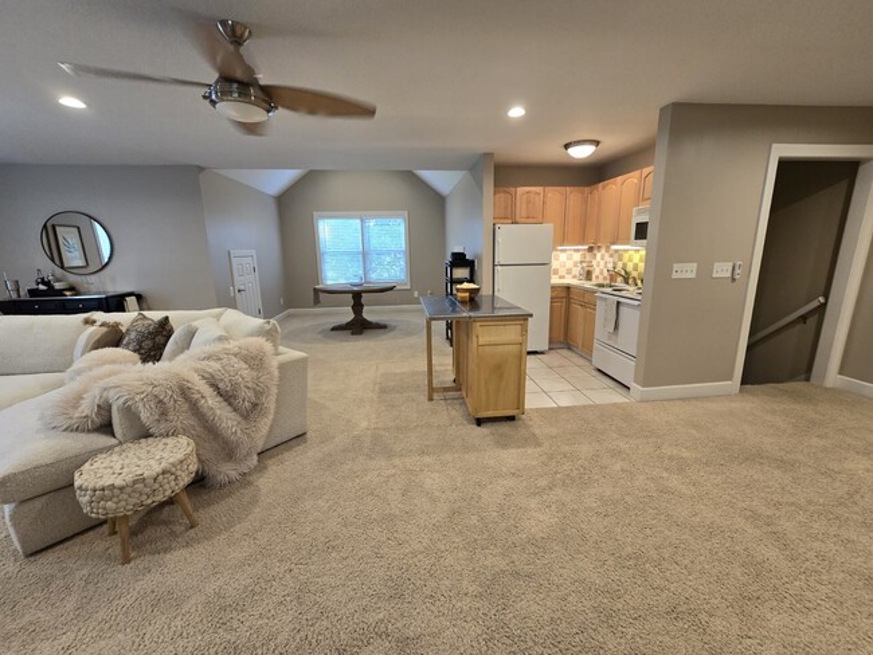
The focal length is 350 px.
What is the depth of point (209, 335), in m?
2.307
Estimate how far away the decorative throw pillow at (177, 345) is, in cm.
243.8
